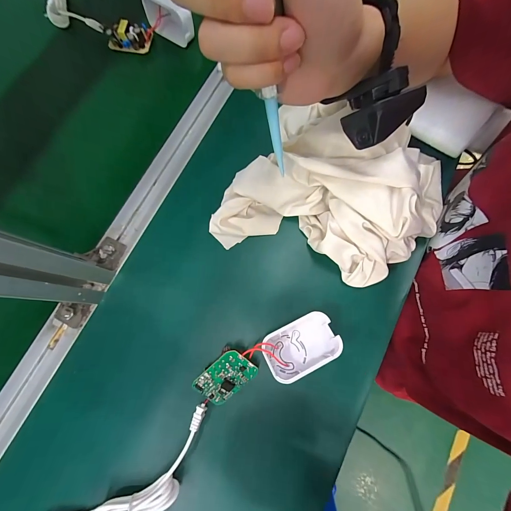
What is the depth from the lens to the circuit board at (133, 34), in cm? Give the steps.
Opposite edges: (108, 34), (150, 46)
Real span across the view ≈ 6.2 cm
Span in the image = sqrt((150 - 108)^2 + (46 - 34)^2) = 44 px
Focal length ≈ 260 px
Distance from the camera = focal length * real span / span in the image = 260 * 6.2 / 44 = 36.6 cm
